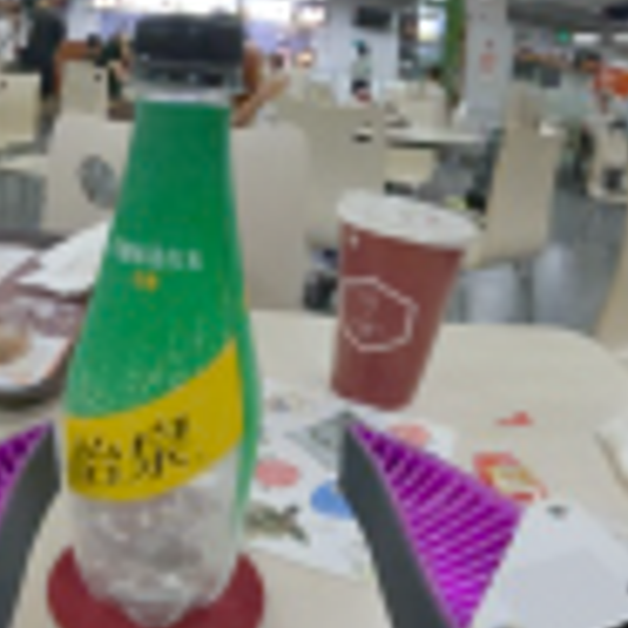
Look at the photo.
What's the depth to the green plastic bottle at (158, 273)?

The green plastic bottle at (158, 273) sits about 13 cm away.

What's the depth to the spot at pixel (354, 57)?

The spot at pixel (354, 57) sits about 706 cm away.

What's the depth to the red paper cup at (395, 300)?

The red paper cup at (395, 300) sits about 35 cm away.

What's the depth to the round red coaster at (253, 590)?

The round red coaster at (253, 590) sits about 23 cm away.

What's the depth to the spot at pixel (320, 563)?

The spot at pixel (320, 563) sits about 25 cm away.

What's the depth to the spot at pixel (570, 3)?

The spot at pixel (570, 3) sits about 627 cm away.

